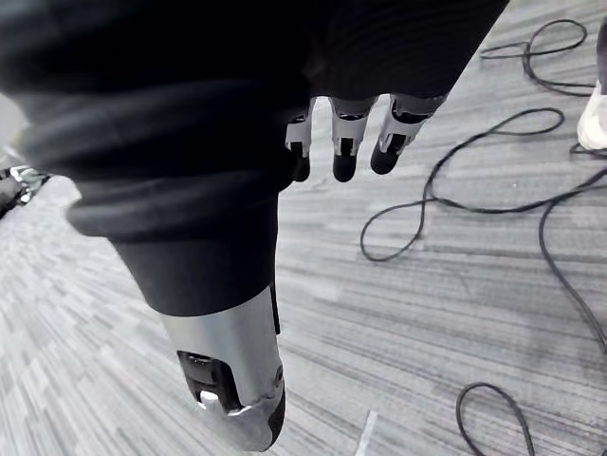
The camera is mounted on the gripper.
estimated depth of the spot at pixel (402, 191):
76.1cm
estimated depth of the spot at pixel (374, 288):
63.4cm
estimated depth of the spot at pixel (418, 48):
7.0cm
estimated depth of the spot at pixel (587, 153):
53.0cm
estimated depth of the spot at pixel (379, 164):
19.4cm
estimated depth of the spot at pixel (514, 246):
51.4cm
